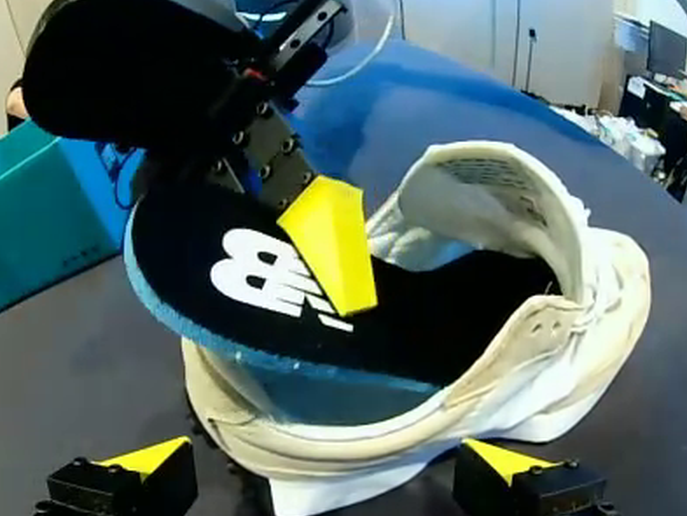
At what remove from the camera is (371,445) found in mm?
111

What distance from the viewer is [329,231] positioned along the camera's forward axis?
0.10 metres

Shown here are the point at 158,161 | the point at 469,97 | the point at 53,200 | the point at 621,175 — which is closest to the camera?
the point at 158,161

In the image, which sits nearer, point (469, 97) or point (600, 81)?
point (469, 97)

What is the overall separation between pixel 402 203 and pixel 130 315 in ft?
0.81

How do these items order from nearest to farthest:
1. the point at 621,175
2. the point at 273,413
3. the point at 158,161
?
the point at 273,413 < the point at 158,161 < the point at 621,175

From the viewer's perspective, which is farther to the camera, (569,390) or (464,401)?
(569,390)

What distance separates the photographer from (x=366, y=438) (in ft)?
0.36

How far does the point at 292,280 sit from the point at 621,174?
0.48 metres

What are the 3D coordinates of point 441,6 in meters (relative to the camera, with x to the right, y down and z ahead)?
(0.585, -1.515, 1.773)

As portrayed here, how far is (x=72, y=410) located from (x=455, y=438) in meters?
0.27

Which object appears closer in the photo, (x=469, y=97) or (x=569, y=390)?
(x=569, y=390)

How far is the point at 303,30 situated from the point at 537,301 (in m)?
0.13

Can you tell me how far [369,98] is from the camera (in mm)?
552

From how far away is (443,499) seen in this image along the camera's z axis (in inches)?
6.17

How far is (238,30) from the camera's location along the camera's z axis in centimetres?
12.5

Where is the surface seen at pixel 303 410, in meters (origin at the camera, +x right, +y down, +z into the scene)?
(-0.013, 0.049, 0.111)

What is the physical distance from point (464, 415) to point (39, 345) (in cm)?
36.1

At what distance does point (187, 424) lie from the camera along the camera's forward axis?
0.653 ft

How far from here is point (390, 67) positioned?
69.1cm

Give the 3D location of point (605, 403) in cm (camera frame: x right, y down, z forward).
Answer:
(17.0, 8.6, 18.0)

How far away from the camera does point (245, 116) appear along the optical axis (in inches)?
4.92

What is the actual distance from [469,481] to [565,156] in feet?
1.44
